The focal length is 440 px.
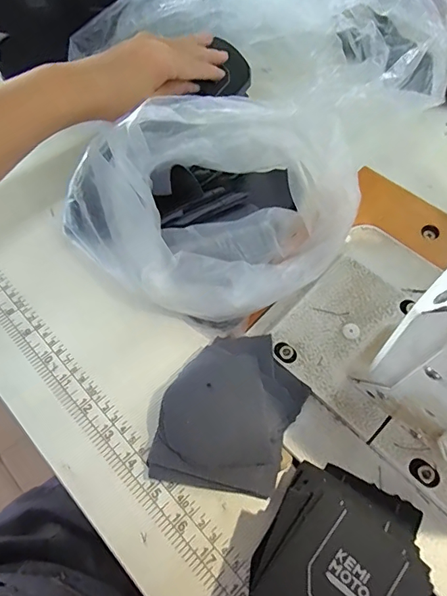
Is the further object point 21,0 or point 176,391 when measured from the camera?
point 21,0

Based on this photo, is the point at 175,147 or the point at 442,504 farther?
the point at 175,147

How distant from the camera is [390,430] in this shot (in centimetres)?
28.0

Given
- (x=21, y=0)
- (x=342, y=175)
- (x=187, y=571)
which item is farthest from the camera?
(x=21, y=0)

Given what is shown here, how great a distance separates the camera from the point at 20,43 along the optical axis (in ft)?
1.389

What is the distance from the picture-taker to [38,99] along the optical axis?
31.7cm

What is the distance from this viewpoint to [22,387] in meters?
0.324

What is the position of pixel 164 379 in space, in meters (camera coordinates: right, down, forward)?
(-0.043, 0.059, 0.320)

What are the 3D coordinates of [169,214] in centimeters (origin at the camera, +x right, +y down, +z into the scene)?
(-4.2, -6.4, 33.8)

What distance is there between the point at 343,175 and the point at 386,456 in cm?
19.4

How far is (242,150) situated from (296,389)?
0.186 m

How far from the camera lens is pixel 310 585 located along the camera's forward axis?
20.9 cm

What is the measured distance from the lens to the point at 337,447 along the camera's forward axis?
28.8 cm

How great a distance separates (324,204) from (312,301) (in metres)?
0.072

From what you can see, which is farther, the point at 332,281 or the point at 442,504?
the point at 332,281

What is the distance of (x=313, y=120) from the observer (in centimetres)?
33.8

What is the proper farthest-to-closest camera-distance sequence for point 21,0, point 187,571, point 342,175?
point 21,0 > point 342,175 > point 187,571

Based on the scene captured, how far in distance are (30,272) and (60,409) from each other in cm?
12.7

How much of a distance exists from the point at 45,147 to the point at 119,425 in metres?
0.290

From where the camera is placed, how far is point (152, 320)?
0.344 metres

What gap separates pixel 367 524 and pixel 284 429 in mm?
81

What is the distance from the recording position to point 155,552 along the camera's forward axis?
0.265 m

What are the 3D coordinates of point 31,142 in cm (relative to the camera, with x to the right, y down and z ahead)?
(-14.6, -11.8, 33.3)
